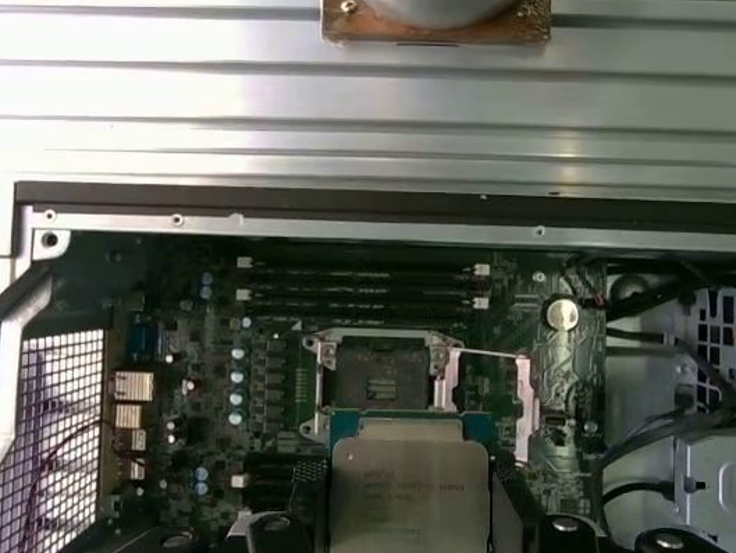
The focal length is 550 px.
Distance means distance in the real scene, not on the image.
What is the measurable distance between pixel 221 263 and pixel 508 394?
7.95 inches

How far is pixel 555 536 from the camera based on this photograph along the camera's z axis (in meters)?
0.106

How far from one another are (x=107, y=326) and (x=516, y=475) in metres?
0.266

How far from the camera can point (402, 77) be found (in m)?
0.383

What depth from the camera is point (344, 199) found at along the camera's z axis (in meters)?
0.208

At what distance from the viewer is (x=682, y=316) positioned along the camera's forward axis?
36.7 cm

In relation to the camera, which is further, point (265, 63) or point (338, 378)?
point (265, 63)

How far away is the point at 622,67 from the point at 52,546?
1.473 ft

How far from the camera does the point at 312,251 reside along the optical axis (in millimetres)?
357

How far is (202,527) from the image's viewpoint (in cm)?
35.6

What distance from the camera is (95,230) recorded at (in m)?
0.213

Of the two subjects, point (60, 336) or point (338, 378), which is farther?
point (338, 378)

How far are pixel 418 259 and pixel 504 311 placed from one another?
0.064 metres

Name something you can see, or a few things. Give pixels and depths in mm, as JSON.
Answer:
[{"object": "cpu", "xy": [406, 502], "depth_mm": 150}]

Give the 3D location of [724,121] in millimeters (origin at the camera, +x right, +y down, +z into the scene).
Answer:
(249, -108, 376)

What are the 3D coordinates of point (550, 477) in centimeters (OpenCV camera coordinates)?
(11.6, 12.7, 35.1)

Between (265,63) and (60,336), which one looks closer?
(60,336)

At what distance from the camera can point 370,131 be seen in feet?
1.254
